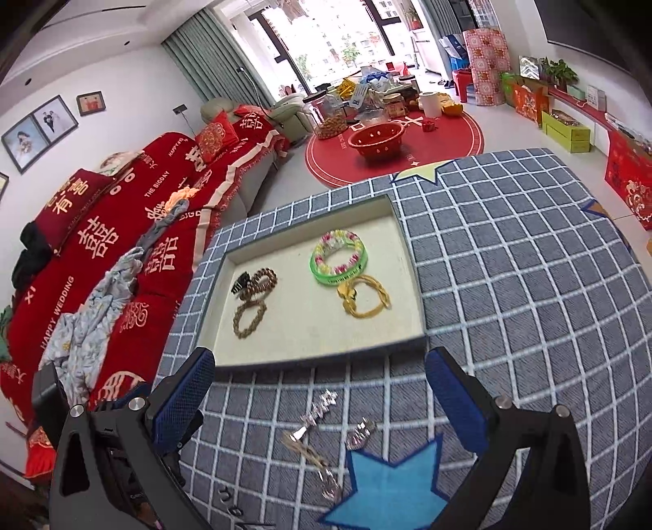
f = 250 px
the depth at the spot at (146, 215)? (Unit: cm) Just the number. 132.6
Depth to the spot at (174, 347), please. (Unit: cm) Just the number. 38.3
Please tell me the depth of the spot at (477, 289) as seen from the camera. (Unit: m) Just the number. 0.220
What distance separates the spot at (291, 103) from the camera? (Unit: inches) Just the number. 77.6
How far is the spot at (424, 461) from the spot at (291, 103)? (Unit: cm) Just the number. 259.7
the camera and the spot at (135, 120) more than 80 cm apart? Yep
